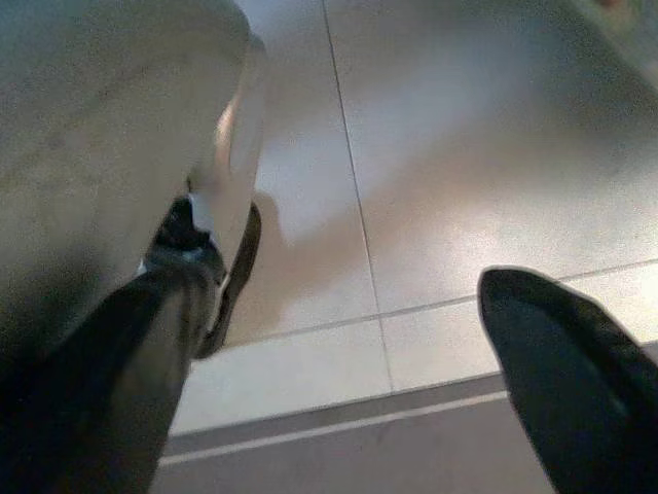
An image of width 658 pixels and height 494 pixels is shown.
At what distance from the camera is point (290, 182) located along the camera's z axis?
57.0 centimetres

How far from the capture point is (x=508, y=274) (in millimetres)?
90

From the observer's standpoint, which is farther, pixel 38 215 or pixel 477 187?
pixel 477 187

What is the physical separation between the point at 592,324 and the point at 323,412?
22.74 inches

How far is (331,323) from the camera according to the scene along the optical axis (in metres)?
0.591

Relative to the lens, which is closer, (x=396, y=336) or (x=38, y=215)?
(x=38, y=215)

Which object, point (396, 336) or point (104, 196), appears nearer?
point (104, 196)

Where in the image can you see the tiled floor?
[431, 153]

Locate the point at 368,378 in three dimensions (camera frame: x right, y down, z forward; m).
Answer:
(0.055, 0.191, 0.585)

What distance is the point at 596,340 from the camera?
2.58 inches

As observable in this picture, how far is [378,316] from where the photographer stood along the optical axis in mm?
578

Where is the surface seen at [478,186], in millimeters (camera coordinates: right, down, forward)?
(203, -75, 566)

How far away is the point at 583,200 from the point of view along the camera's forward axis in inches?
22.28

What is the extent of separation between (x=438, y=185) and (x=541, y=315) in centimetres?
51.4

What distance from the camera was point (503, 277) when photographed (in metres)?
0.092

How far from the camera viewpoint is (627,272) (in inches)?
22.43

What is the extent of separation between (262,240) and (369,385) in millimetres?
253

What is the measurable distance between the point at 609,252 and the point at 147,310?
0.650 metres
